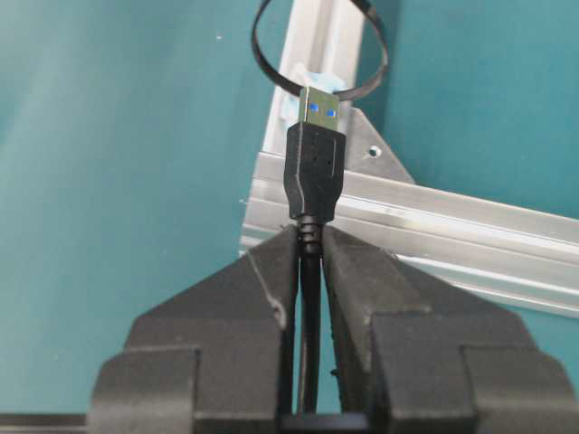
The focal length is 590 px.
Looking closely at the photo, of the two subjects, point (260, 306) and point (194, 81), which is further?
point (194, 81)

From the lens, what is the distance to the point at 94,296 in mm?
213

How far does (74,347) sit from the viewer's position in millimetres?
206

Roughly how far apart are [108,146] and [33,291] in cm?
6.3

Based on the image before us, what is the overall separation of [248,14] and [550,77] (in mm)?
144

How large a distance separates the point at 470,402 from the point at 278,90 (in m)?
0.170

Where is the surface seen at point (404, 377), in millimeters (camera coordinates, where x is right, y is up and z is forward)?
(14, -18, 70)

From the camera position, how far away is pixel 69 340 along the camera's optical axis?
0.207m

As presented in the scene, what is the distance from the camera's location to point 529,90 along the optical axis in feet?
0.890

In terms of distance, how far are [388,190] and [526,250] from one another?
55 mm

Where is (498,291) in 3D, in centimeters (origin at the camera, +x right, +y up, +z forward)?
(8.0, -2.5, 22.1)

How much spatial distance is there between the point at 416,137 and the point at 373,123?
0.020m

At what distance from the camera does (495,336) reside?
76 millimetres

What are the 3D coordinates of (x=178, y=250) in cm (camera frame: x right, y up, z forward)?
(-4.1, -1.0, 22.3)

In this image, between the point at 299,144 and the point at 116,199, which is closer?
the point at 299,144

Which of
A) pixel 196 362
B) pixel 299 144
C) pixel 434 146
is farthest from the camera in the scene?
pixel 434 146

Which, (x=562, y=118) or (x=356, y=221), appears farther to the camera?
(x=562, y=118)

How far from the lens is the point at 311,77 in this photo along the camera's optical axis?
0.715 feet

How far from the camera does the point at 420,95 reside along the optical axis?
263 mm

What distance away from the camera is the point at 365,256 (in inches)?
4.61

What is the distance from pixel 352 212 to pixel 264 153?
0.038m

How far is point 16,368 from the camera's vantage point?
202 mm

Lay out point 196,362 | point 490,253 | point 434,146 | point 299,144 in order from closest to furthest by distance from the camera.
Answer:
point 196,362
point 299,144
point 490,253
point 434,146
